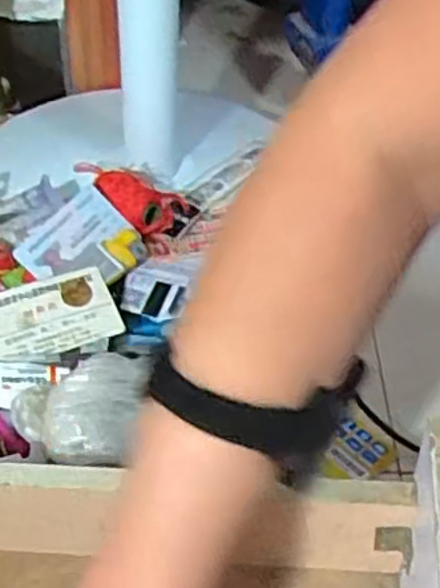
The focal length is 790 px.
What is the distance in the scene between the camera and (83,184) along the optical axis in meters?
0.621

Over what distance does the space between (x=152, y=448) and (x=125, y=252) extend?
0.284 metres

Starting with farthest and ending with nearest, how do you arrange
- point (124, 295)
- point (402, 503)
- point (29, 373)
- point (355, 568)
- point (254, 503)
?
point (124, 295)
point (29, 373)
point (355, 568)
point (402, 503)
point (254, 503)

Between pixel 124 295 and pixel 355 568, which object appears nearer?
pixel 355 568

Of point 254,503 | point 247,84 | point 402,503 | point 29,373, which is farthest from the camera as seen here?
point 247,84

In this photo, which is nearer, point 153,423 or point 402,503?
point 153,423

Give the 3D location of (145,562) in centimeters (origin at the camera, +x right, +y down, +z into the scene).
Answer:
(-3.1, 11.1, 31.8)

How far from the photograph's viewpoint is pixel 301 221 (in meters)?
0.284

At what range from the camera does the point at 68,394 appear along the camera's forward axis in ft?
1.542

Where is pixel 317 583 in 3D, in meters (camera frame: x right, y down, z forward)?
(0.058, 0.172, 0.452)

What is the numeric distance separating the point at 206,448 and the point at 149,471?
1.19 inches

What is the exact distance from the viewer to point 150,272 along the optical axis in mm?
588

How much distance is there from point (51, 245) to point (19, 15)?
0.897ft

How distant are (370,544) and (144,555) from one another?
169 millimetres

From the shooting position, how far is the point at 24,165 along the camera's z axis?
0.682 meters

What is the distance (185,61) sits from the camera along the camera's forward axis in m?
0.890

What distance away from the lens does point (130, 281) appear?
22.82 inches

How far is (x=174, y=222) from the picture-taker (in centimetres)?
61.5

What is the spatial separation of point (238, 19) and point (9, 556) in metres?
0.727

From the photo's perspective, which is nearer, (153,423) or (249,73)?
(153,423)

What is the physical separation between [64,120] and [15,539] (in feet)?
1.287

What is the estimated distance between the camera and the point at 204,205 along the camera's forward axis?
25.11 inches

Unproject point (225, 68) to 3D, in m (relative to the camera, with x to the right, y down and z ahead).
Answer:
(0.007, -0.239, 0.904)
